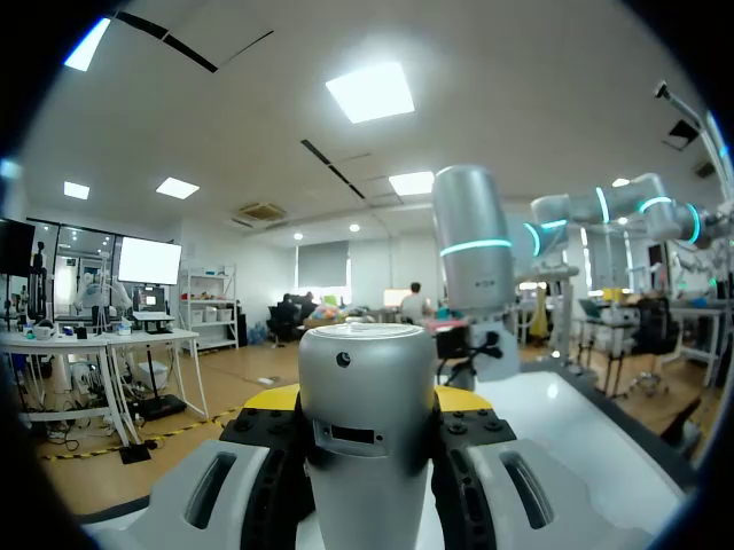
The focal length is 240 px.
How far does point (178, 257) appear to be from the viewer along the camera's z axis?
1.61 m

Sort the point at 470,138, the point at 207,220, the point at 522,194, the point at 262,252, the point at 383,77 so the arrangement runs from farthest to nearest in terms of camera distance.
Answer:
1. the point at 262,252
2. the point at 207,220
3. the point at 522,194
4. the point at 470,138
5. the point at 383,77

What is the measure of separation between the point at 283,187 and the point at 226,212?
151.5 centimetres

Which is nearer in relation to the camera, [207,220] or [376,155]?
[376,155]

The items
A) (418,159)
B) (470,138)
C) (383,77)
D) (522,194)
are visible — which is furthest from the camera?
(522,194)

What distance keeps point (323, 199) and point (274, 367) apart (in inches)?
107.12

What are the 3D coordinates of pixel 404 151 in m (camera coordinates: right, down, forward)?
(0.363, -1.512, 2.491)

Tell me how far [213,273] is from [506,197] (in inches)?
217.01

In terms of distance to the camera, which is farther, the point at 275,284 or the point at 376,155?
the point at 275,284

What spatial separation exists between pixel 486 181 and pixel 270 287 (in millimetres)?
5881

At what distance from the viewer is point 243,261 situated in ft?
16.08

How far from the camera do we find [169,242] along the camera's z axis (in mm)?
3616

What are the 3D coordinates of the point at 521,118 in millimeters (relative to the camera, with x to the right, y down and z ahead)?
(1444, -1604, 1624)

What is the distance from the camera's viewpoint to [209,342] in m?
3.79

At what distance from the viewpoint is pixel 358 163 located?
8.975 ft

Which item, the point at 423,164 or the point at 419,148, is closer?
the point at 419,148

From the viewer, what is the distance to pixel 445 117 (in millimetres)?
1846

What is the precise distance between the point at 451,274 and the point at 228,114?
243.8cm

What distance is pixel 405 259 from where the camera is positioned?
5122mm

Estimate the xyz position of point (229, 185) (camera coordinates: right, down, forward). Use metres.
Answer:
(-2.034, -1.402, 2.833)

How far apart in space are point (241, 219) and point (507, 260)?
494.7 cm

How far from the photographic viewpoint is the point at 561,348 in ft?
5.66

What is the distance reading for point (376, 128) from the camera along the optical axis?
2072 millimetres
